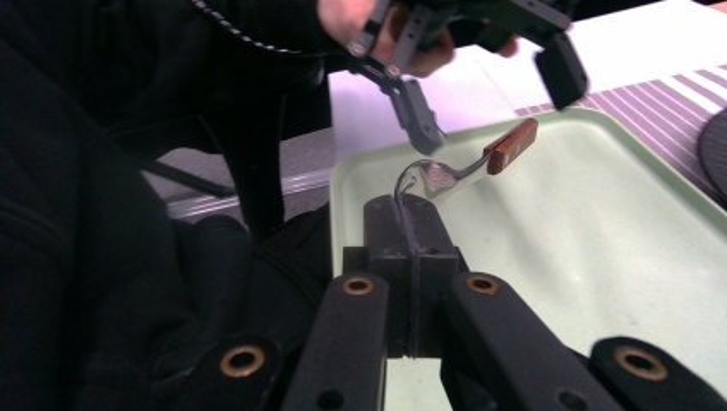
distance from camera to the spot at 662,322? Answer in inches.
8.5 inches
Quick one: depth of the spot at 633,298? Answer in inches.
9.0 inches
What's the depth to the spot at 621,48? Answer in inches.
17.3 inches
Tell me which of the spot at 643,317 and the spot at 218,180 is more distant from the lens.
the spot at 218,180
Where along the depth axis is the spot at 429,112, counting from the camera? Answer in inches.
7.8 inches
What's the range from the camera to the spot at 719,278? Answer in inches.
8.9 inches
